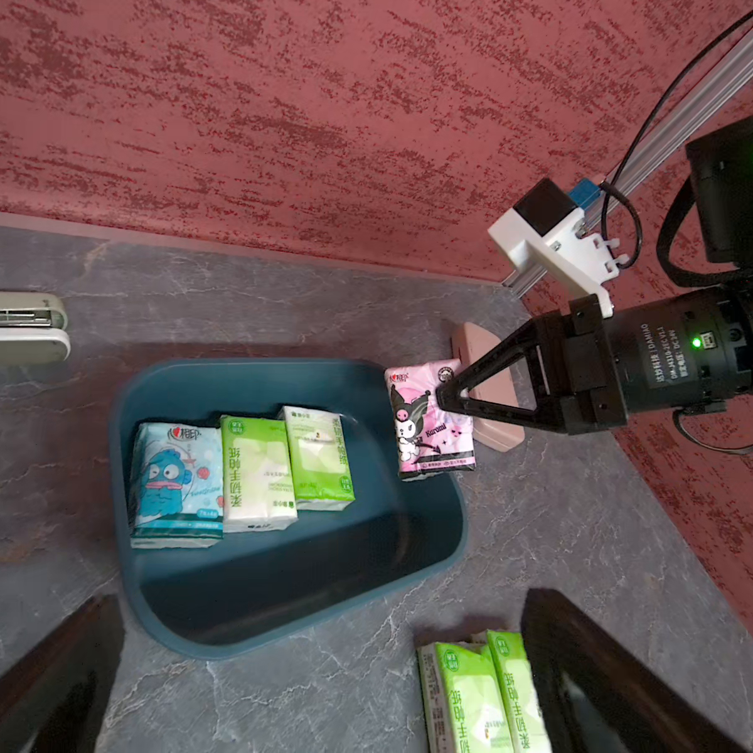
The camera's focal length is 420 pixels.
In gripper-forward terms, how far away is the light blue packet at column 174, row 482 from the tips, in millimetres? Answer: roughly 143 millimetres
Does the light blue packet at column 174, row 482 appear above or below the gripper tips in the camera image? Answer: above
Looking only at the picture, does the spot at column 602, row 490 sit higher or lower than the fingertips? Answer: higher
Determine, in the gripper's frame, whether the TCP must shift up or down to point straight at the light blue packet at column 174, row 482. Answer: down
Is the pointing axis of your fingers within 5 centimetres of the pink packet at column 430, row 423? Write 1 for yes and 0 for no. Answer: 0
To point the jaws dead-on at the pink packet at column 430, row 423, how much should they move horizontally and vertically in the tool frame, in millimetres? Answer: right 75 millimetres, down 75 millimetres
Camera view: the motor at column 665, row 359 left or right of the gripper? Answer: right
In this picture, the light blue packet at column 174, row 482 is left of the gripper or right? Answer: left
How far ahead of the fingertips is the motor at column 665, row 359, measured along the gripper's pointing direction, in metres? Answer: roughly 0.134 metres
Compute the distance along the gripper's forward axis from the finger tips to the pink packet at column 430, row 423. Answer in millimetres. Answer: roughly 187 millimetres
